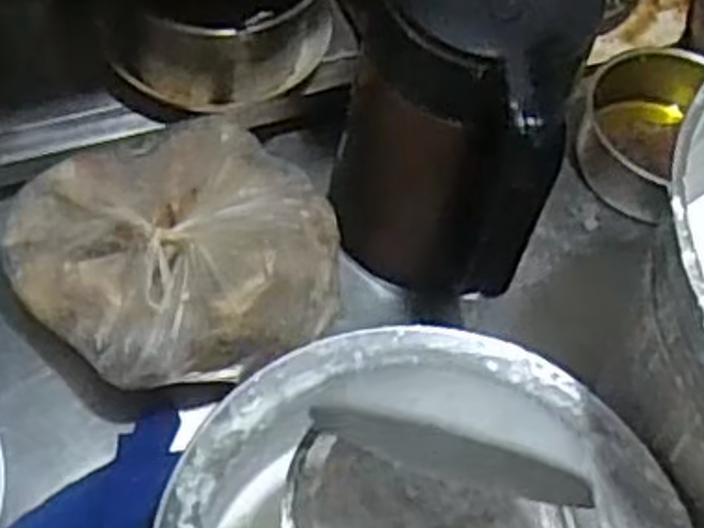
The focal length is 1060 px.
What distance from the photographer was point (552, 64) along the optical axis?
0.624 metres

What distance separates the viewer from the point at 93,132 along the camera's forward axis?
765 mm

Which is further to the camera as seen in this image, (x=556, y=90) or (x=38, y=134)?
(x=38, y=134)

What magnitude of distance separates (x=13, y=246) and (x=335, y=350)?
0.239m

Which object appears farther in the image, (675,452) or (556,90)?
(556,90)

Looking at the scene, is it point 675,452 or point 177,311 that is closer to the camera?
point 675,452

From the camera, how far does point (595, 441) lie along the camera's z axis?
0.579m

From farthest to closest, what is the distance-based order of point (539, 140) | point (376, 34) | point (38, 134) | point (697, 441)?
point (38, 134), point (376, 34), point (539, 140), point (697, 441)

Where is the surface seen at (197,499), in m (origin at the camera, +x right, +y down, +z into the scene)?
(-0.077, 0.118, 0.531)

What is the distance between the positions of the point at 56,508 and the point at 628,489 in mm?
345

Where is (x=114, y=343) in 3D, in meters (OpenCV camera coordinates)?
(-0.144, 0.048, 0.635)

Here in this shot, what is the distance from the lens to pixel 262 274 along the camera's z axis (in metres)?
0.634

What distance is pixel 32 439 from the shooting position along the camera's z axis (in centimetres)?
68.6

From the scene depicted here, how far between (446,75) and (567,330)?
276mm

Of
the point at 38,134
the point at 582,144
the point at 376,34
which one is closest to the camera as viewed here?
the point at 376,34

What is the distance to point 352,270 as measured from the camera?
768 mm

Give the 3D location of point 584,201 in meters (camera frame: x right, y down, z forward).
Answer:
(0.181, -0.049, 0.839)

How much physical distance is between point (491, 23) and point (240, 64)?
228mm

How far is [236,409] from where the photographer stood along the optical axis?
555mm

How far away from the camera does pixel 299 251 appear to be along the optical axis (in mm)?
651

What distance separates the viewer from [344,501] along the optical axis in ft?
1.684

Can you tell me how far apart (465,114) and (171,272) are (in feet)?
0.658

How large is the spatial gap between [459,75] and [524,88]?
3.8 centimetres
